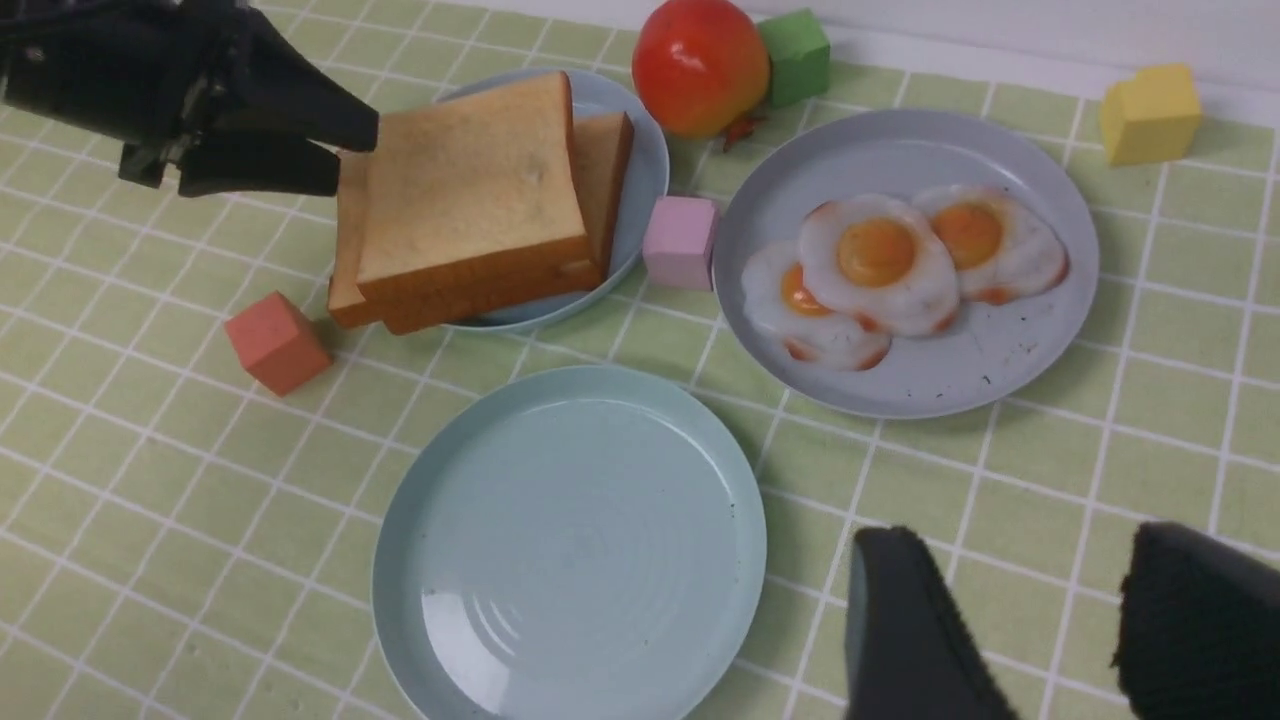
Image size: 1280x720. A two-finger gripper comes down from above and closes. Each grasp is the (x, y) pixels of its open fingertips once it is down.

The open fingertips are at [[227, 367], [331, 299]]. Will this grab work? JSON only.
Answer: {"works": true}

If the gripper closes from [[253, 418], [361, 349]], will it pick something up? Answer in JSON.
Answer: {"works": false, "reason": "blocked"}

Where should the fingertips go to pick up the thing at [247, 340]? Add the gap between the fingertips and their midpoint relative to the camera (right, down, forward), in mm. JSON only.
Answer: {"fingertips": [[243, 379], [334, 323]], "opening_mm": 58, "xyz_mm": [-209, -14, 514]}

